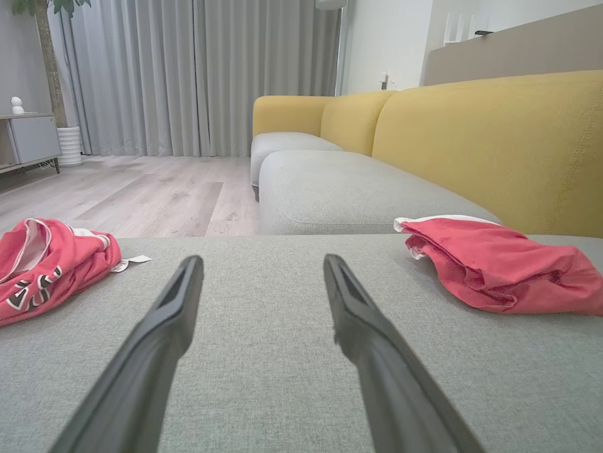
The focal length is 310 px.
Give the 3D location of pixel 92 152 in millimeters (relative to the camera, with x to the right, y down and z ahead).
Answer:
(-2456, -882, 3350)

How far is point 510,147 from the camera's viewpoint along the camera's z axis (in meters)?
0.854

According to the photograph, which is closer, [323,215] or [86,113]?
[323,215]

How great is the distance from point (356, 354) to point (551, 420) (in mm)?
234

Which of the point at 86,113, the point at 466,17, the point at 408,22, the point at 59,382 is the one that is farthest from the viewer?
the point at 86,113

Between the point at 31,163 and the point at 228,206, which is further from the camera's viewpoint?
the point at 31,163

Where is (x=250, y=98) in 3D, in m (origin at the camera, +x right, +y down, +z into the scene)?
(-0.588, -1.462, 3.520)

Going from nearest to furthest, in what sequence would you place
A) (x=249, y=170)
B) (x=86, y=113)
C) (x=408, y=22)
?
(x=408, y=22) → (x=249, y=170) → (x=86, y=113)

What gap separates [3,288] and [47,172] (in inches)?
119.69

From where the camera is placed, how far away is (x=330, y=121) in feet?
8.396

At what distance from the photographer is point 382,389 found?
68 mm

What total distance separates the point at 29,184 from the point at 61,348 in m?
2.691

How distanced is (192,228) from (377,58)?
1.996 metres

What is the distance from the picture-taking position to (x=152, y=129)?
3.423m

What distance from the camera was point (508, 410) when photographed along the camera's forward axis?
22.4 cm

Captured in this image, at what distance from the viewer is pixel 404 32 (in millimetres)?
2063

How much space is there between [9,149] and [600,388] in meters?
2.931

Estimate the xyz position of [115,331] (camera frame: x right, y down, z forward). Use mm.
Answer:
(-168, 96, 254)

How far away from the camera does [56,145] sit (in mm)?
2368

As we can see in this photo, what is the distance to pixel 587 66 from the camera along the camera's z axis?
0.988 meters

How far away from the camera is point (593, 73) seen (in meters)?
0.725

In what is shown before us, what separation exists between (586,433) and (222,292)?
30.7 cm

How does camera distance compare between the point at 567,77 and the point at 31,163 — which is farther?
the point at 31,163
